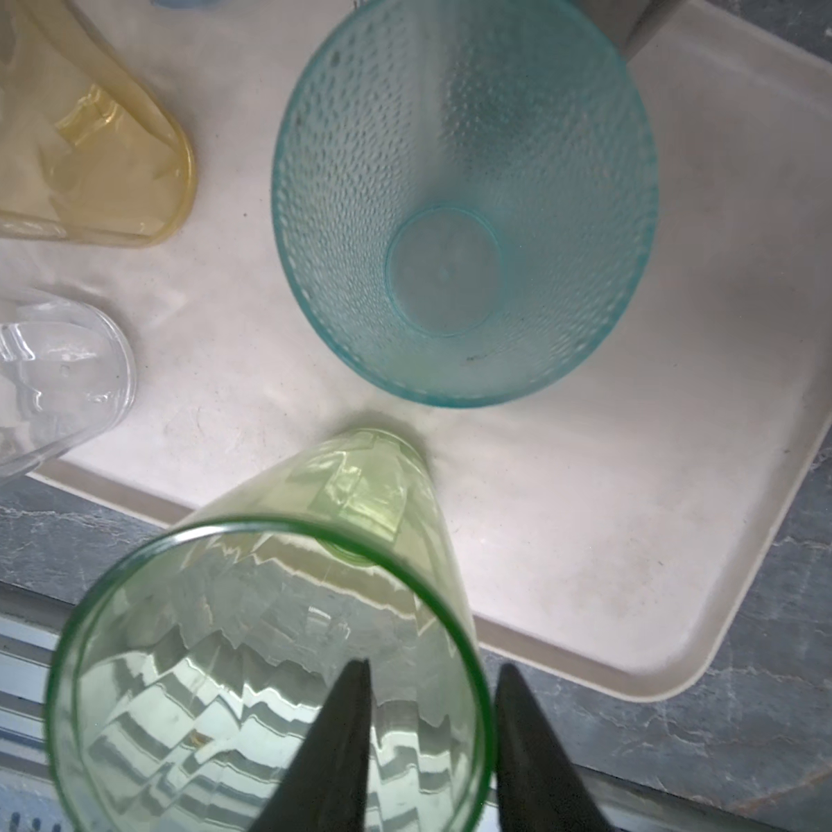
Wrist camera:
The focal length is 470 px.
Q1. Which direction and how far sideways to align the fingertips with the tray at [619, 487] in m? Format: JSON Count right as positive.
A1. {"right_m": 0.093}

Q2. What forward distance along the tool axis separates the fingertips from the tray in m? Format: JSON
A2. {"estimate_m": 0.123}

